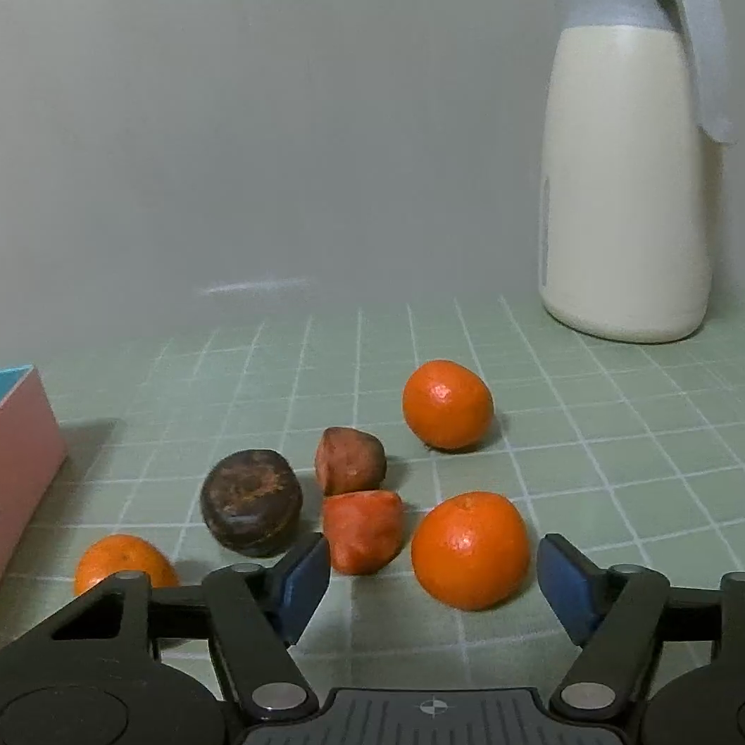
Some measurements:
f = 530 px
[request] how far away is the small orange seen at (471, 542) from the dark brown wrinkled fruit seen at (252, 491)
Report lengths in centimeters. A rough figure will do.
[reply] 9 cm
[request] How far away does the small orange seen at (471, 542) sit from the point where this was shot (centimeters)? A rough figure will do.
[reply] 15 cm
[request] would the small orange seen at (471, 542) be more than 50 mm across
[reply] no
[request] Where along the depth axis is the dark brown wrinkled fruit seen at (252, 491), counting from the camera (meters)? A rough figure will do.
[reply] 0.19 m
